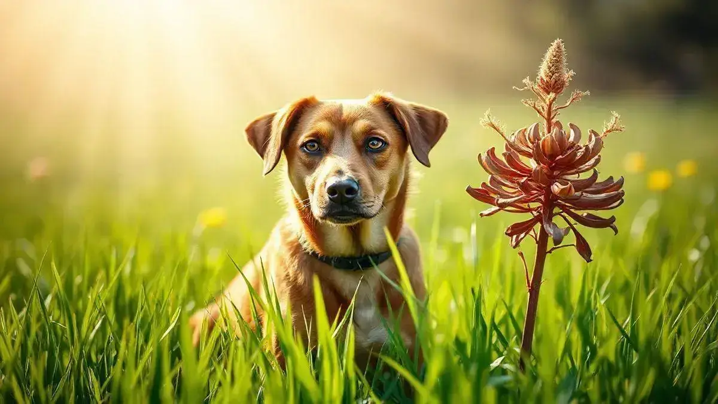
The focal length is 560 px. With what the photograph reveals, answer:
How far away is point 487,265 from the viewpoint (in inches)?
172

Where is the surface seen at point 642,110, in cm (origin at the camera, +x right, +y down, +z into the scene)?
(846, -273, 1678)

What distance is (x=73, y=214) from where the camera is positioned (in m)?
6.00

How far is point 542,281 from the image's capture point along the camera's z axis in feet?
6.37

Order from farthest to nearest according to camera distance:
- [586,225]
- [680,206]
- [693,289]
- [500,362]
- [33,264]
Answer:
[680,206] > [33,264] > [693,289] > [500,362] > [586,225]

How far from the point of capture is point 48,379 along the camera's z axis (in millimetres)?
2412

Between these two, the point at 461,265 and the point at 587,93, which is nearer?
the point at 587,93

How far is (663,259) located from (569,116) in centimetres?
1126

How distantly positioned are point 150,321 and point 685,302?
8.32 ft

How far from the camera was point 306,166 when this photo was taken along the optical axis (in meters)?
3.30

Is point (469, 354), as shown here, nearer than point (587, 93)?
No

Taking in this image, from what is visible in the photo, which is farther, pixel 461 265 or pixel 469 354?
pixel 461 265

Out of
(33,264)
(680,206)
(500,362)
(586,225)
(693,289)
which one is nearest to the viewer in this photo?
(586,225)

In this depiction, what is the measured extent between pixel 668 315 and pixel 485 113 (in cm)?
162

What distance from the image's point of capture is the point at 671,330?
2527mm

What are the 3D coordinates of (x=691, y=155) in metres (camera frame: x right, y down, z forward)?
(5.86, -0.81, 9.89)

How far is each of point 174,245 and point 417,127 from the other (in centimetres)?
221

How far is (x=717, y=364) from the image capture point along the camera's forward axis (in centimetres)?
218

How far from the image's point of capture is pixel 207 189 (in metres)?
9.02

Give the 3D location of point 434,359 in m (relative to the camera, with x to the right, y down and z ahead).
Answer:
(0.24, 0.49, 1.76)

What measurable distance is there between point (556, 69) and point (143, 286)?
197 cm

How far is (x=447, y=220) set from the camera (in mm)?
6730

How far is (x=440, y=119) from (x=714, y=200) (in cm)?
352
